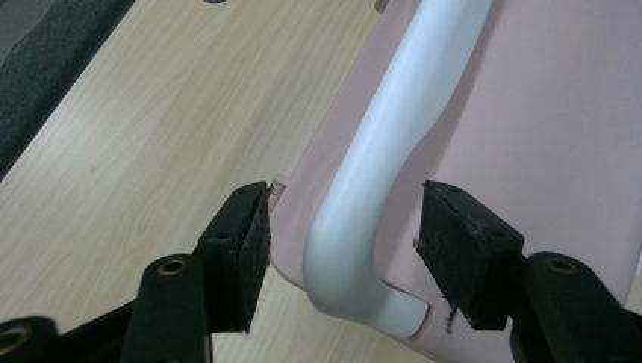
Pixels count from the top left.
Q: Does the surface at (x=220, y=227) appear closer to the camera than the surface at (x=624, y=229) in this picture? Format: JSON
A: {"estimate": true}
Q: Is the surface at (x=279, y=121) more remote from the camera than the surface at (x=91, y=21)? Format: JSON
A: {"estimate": false}
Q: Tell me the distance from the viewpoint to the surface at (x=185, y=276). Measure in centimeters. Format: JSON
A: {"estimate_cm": 6.4}
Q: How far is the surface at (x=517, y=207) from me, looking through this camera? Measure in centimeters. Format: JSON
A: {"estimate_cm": 14.9}
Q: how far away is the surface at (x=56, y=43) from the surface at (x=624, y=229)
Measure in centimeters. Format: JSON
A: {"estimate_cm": 155.5}
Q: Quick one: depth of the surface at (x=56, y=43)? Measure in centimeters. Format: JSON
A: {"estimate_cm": 115.2}
